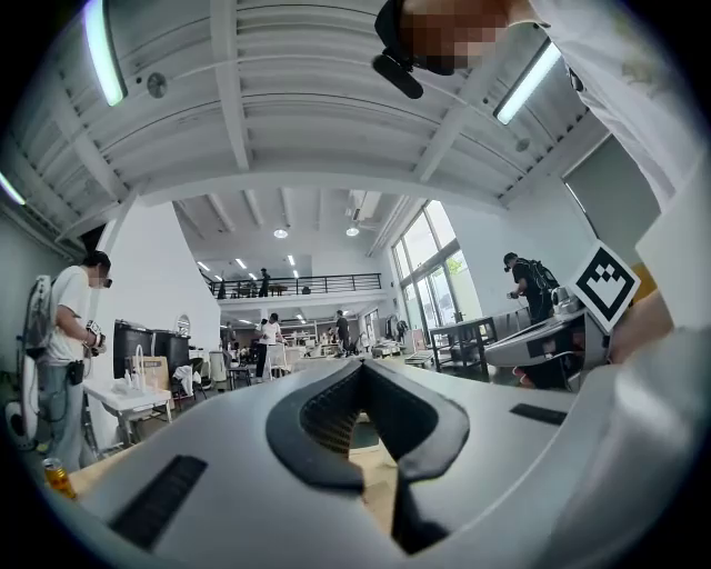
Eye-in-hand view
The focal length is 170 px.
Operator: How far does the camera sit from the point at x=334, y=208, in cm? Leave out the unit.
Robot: 585.9
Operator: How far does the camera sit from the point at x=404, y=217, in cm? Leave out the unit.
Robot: 543.9
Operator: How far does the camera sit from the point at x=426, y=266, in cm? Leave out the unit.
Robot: 499.5
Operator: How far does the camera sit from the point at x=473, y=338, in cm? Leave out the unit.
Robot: 217.0
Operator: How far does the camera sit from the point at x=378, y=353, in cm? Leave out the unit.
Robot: 530.0
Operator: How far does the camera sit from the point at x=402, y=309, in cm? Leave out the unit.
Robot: 599.7
